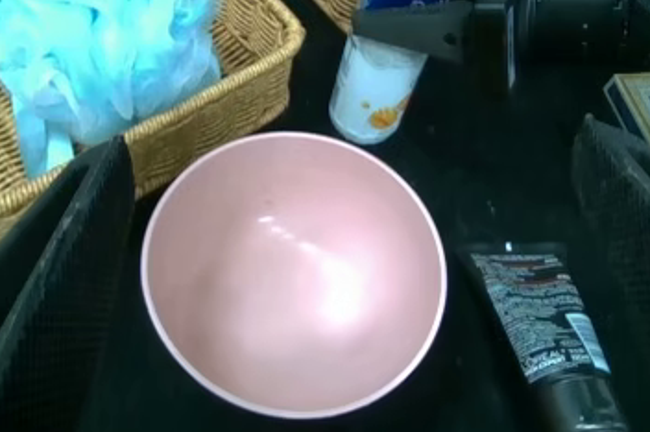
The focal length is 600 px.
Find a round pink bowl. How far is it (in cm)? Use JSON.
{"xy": [298, 268], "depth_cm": 35.2}
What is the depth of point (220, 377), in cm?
28.6
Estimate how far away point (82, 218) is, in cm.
9.8
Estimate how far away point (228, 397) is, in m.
0.25
